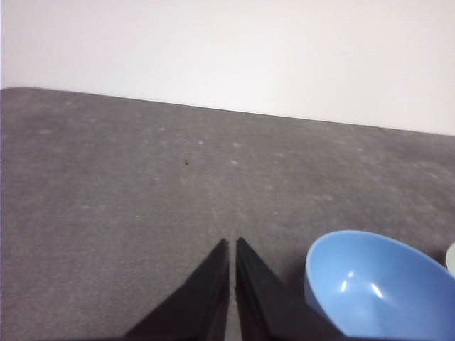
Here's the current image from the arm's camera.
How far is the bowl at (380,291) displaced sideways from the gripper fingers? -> 14.0 cm right.
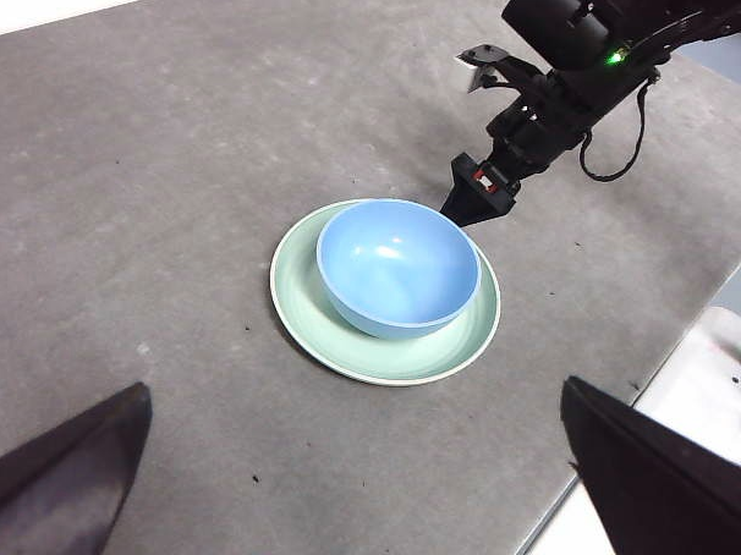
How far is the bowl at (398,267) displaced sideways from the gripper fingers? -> 3.5 cm right.
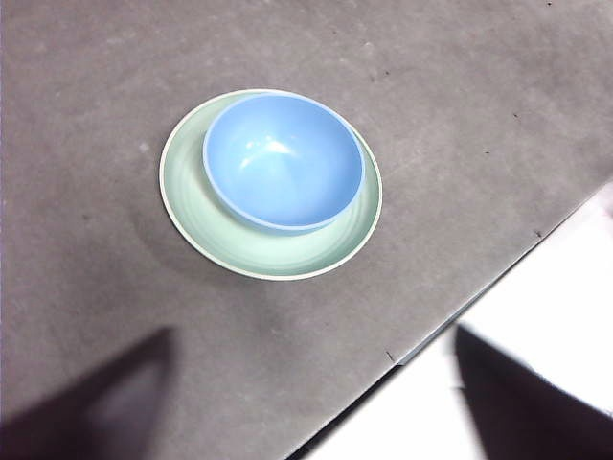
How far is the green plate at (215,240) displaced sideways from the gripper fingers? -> 8.5 cm left.
